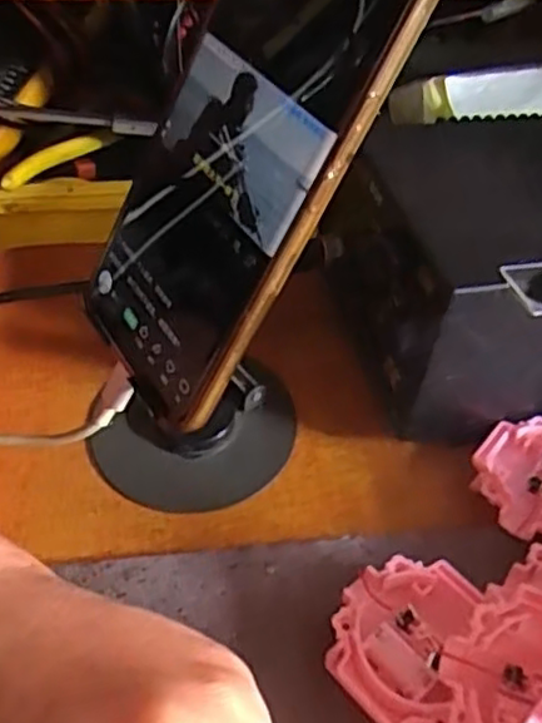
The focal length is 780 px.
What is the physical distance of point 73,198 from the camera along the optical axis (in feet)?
1.350

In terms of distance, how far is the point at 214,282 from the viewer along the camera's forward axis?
0.785 ft

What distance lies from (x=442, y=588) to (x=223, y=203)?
0.146 metres

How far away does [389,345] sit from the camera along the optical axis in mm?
314

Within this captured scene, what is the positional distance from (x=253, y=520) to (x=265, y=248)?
0.392 feet

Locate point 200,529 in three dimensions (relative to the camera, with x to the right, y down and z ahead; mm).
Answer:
(-25, 60, 296)

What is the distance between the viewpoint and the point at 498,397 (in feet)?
1.008

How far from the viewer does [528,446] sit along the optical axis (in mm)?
312

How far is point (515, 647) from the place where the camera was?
240 millimetres

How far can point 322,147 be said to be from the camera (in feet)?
0.674

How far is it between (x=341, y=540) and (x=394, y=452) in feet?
0.159

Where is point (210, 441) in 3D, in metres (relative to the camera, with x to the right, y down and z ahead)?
(-0.024, 0.031, 0.314)

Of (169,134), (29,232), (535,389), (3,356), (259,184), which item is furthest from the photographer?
(29,232)

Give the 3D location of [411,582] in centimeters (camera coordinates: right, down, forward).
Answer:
(4.7, 7.2, 26.8)

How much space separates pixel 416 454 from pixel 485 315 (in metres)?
0.078

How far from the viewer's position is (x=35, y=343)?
1.167 feet

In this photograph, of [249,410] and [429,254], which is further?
[249,410]

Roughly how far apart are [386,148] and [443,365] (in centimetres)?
9.6

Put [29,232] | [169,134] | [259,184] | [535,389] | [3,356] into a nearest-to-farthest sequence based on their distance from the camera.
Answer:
[259,184] → [169,134] → [535,389] → [3,356] → [29,232]

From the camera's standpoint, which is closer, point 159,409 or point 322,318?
point 159,409

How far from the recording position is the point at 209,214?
23.7 centimetres

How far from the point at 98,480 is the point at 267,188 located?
14.5cm

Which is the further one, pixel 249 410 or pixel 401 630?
pixel 249 410
